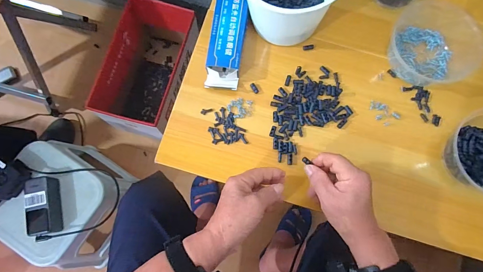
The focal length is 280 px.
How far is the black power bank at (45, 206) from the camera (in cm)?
66.3
